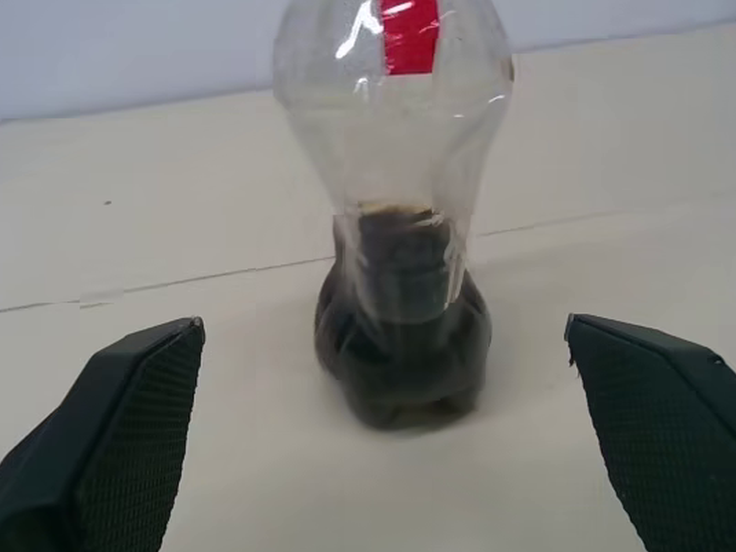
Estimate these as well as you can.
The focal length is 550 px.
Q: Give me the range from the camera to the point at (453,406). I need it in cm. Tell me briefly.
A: The camera is 17.2 centimeters from the point at (453,406).
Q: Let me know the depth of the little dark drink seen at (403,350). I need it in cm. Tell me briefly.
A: 15.3 centimeters or so.
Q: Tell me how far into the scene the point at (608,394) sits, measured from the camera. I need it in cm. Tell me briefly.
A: Around 8.9 centimeters.
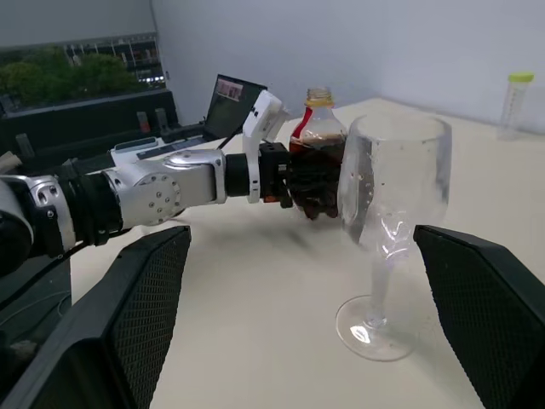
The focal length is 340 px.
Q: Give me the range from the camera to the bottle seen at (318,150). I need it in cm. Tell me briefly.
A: The camera is 36.0 centimeters from the bottle seen at (318,150).
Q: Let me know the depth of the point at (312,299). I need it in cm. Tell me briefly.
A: 31.5 centimeters or so.
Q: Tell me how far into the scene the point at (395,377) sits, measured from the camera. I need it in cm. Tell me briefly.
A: Around 24.6 centimeters.
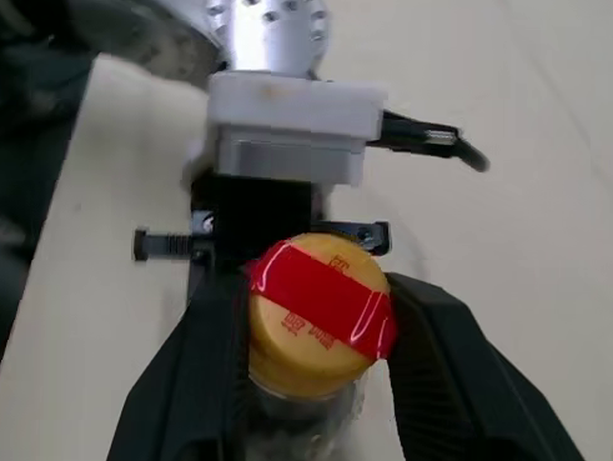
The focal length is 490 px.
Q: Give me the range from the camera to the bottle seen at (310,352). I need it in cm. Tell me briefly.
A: The camera is 8.3 centimeters from the bottle seen at (310,352).
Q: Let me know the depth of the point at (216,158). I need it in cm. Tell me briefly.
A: 13.3 centimeters or so.
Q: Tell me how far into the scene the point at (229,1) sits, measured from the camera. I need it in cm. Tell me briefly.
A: Around 20.2 centimeters.
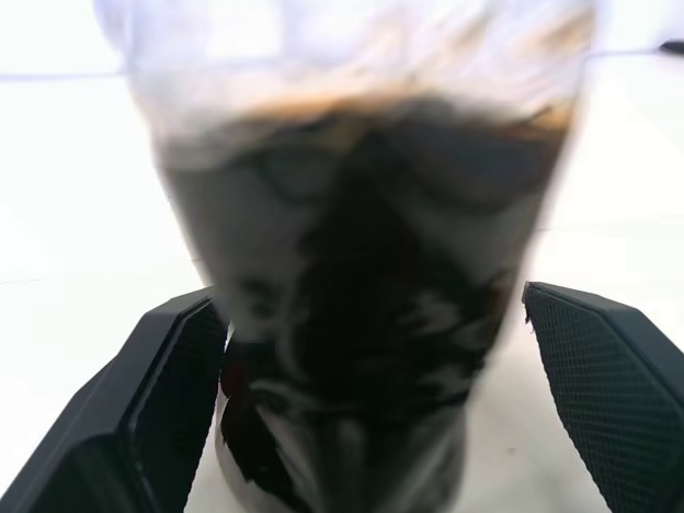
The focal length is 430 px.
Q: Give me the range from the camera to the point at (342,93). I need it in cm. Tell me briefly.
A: The camera is 7.4 centimeters from the point at (342,93).
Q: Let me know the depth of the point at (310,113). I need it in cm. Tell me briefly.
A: 7.1 centimeters or so.
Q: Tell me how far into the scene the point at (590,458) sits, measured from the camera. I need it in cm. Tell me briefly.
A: Around 7.5 centimeters.
